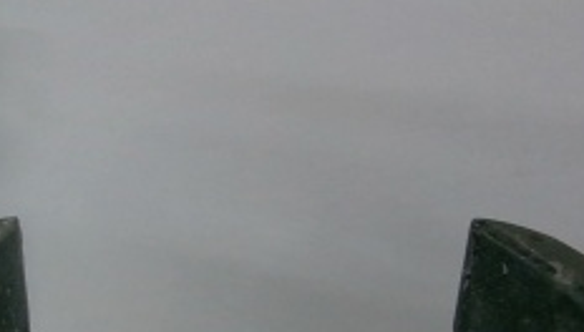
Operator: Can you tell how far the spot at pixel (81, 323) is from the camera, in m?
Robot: 0.147 m
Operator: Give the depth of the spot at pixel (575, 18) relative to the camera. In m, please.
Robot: 0.191 m
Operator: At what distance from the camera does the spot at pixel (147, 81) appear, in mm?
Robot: 197 mm
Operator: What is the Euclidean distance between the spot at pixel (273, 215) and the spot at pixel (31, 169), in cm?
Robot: 8.8 cm
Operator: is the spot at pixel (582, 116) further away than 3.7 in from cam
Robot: Yep
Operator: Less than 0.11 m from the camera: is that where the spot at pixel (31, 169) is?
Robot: Nope
